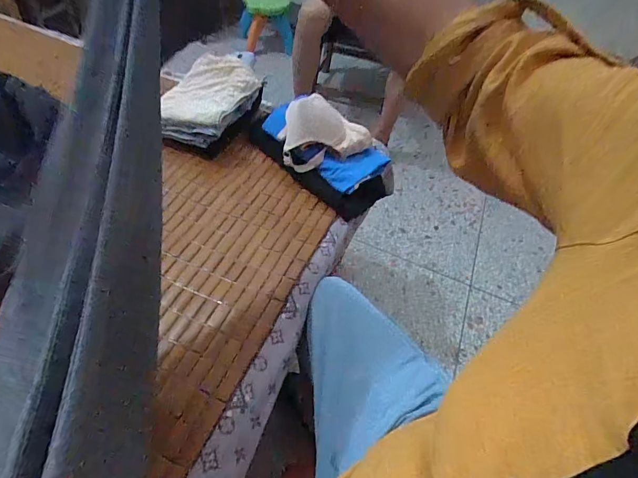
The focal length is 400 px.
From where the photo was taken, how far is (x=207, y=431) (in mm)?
477

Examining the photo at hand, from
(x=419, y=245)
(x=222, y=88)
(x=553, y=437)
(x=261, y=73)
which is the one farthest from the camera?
(x=261, y=73)

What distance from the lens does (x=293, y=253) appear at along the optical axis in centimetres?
66.6

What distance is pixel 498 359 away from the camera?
24.7 cm

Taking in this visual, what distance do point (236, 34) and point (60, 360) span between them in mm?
2110

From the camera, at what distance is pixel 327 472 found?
0.44 m

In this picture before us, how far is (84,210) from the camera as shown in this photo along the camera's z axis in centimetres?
28.6

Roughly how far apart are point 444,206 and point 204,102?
101.2 centimetres

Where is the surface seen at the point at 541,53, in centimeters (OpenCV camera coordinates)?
(15.6, -13.2, 30.0)

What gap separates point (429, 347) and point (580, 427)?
0.98 m

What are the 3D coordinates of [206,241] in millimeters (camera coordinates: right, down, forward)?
(-194, 5, 679)

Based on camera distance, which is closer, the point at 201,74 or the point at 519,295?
the point at 201,74

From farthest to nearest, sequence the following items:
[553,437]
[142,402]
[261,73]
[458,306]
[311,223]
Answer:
[261,73]
[458,306]
[311,223]
[142,402]
[553,437]

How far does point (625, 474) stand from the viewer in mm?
163

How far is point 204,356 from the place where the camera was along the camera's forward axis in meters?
0.54

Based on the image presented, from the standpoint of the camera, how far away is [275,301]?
608 millimetres

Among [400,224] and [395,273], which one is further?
[400,224]

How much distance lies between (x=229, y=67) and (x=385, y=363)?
26.46 inches

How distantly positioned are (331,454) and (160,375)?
0.23 m

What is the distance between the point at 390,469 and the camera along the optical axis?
0.922 ft

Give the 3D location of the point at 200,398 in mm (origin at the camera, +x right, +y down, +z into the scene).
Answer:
(-149, 198, 492)

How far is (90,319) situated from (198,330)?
1.083 ft

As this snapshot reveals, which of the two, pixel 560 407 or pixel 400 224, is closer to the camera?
pixel 560 407
